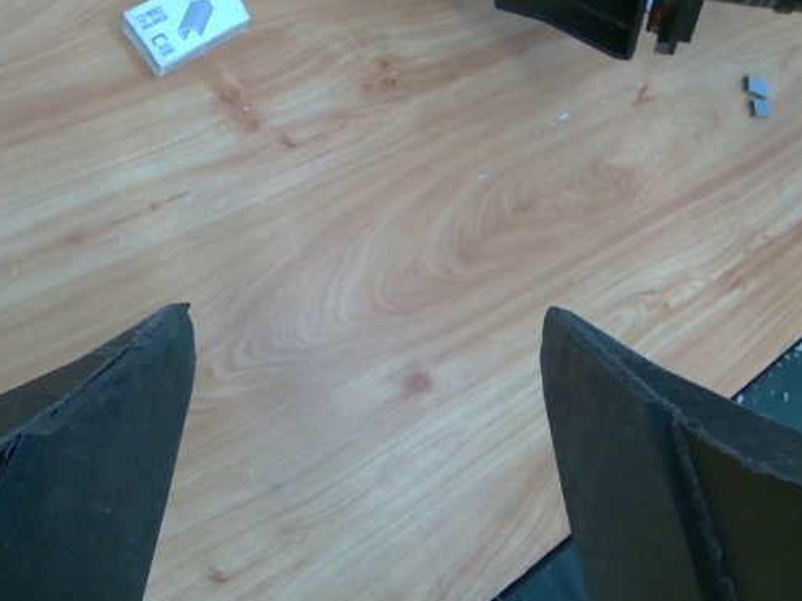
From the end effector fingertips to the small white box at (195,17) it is 9.6 inches.
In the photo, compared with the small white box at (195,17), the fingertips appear lower.
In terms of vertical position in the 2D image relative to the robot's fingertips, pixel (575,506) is further down.
